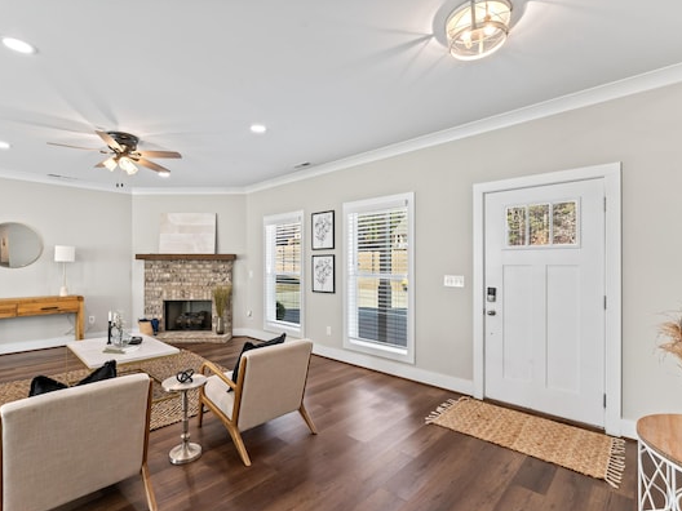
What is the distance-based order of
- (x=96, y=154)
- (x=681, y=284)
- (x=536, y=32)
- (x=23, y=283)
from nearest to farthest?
1. (x=536, y=32)
2. (x=681, y=284)
3. (x=96, y=154)
4. (x=23, y=283)

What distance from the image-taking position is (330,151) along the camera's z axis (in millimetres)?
4309

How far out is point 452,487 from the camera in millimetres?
2167

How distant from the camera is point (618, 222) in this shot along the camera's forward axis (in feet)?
9.36

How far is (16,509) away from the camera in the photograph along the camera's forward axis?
1475mm

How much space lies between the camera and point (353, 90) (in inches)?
110

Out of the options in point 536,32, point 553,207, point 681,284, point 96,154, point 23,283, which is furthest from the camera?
point 23,283

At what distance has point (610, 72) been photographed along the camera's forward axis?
105 inches

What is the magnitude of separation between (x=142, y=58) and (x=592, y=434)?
13.9 feet

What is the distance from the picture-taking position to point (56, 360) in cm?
449

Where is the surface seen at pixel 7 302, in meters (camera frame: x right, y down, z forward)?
(-4.64, 0.65, 4.52)

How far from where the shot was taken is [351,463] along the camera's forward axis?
236 cm

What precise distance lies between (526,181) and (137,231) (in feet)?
19.8

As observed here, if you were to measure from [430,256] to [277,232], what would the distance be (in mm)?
2833

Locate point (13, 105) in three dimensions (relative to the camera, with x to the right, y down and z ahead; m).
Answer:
(-2.77, -1.27, 2.78)

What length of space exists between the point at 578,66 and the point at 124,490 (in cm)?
402

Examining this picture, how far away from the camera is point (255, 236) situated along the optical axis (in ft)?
19.9

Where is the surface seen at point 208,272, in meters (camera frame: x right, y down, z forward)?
(-2.41, 0.32, 6.17)

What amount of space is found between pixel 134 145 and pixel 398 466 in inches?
152

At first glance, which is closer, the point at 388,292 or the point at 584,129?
the point at 584,129

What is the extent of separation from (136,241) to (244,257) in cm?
199

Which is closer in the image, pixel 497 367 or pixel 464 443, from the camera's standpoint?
pixel 464 443
